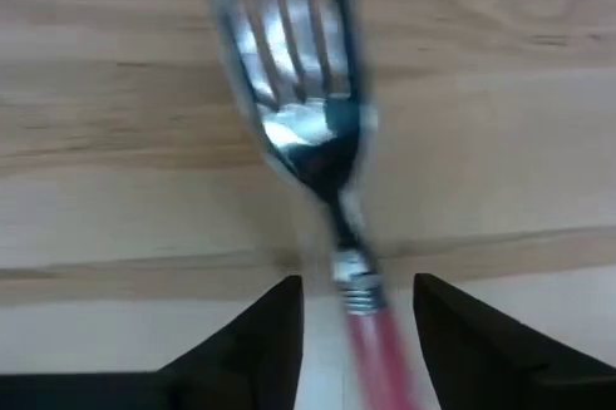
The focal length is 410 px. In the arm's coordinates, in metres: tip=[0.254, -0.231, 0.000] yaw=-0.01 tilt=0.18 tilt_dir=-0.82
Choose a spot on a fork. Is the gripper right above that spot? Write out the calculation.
Fork: pixel (287, 34)
Going straight down, the gripper lands at: (357, 290)
Gap right in the picture ≈ -0.017 m
Gap up in the picture ≈ 0.064 m
Picture right, in the arm's axes = (cos(yaw), sin(yaw)) = (cos(-0.01), sin(-0.01)) = (1.000, -0.010)
Picture up, in the arm's axes = (-sin(yaw), cos(yaw)) = (0.010, 1.000)
Move = gap right * picture right + gap up * picture up = -0.017 * (1.000, -0.010) + 0.064 * (0.010, 1.000) = (-0.016, 0.064) m
New position = tip + move = (0.254, -0.231) + (-0.016, 0.064) = (0.238, -0.167) m
Length of the move = sqrt((-0.016)^2 + 0.064^2) = 0.066 m
Lined up (within 0.02 m)? 0.066 >= 0.02, so no
